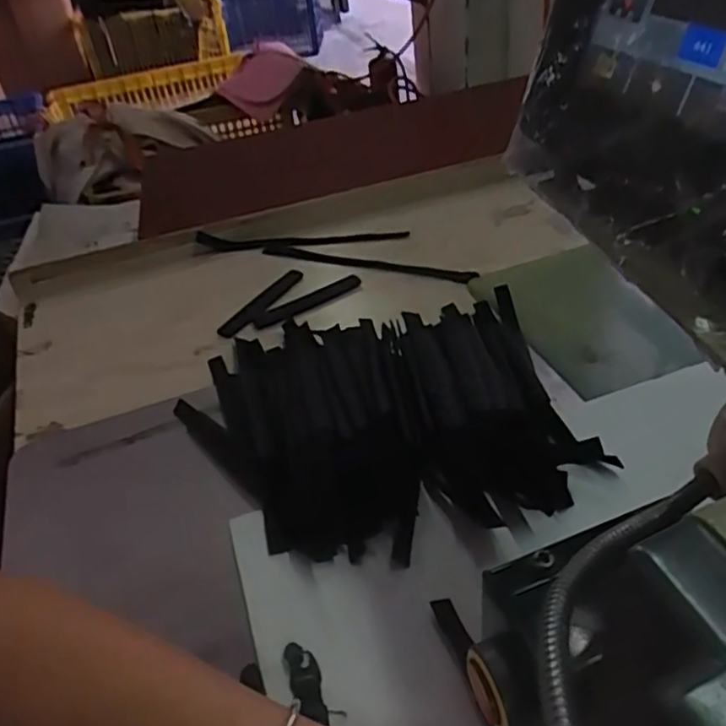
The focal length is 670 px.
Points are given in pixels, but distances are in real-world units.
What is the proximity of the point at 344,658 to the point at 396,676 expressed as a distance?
0.097ft

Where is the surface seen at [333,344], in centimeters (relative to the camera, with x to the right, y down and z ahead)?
(-2.5, -1.6, 57.9)

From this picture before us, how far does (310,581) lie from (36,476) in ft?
0.747

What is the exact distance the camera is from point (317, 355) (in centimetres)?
56.0

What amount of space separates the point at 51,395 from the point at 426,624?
0.375 meters

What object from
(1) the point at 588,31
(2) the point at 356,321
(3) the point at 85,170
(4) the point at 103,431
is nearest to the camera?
(1) the point at 588,31

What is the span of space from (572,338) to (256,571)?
31.1 cm

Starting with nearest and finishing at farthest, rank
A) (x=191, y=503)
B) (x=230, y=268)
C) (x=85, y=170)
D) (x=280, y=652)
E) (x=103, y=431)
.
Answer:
(x=280, y=652) < (x=191, y=503) < (x=103, y=431) < (x=230, y=268) < (x=85, y=170)

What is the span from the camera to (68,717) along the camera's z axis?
281 mm

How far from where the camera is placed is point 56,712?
0.282 meters

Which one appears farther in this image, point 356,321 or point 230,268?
point 230,268

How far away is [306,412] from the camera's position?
49.0 cm

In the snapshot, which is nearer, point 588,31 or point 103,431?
point 588,31

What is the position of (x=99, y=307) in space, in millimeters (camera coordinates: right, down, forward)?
(-259, -54, 683)

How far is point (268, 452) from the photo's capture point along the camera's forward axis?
1.538 feet

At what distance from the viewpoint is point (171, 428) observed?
52.8 cm

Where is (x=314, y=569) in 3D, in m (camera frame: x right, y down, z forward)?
(-0.029, 0.125, 0.403)

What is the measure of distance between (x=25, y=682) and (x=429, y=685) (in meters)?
0.186

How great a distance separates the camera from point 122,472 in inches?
19.36

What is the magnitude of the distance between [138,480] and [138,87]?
236.4cm

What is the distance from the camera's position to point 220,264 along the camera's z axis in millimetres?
730

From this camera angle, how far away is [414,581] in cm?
39.1

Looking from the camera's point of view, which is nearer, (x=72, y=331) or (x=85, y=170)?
(x=72, y=331)
